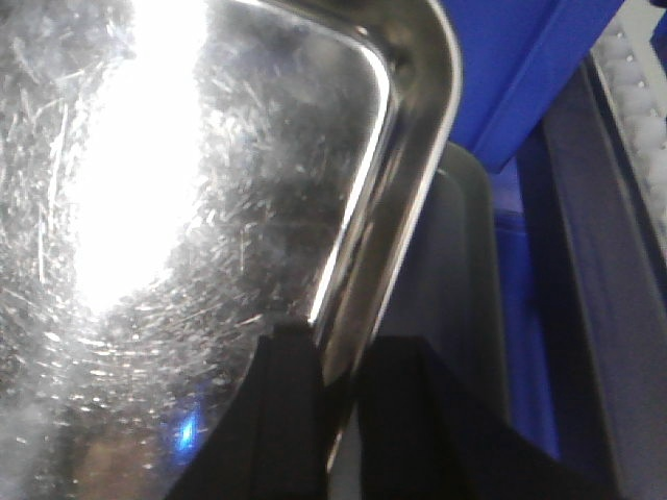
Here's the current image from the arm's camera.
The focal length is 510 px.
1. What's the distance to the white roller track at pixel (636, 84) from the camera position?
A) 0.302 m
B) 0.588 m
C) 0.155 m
A) 0.302 m
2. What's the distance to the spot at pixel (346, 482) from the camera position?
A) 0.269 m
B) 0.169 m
B) 0.169 m
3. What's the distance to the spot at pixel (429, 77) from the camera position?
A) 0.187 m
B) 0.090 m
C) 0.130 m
C) 0.130 m
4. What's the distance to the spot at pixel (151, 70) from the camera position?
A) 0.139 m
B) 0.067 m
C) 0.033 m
A) 0.139 m
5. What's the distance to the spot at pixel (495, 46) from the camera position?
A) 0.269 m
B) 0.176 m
A) 0.269 m
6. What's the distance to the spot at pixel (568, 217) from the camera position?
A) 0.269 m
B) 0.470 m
A) 0.269 m
